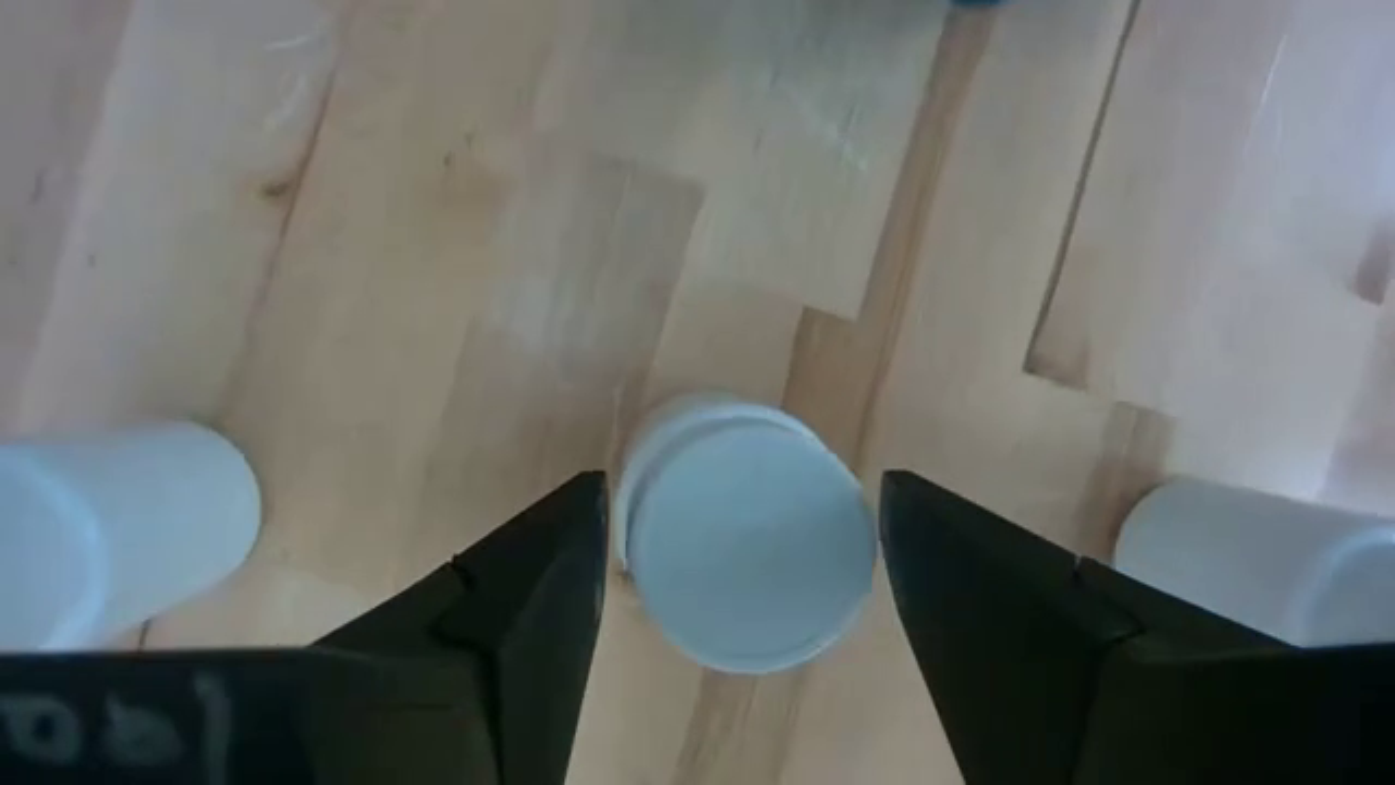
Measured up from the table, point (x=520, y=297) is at 0 mm.
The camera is 167 mm above the table.
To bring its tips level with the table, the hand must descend 59 mm.
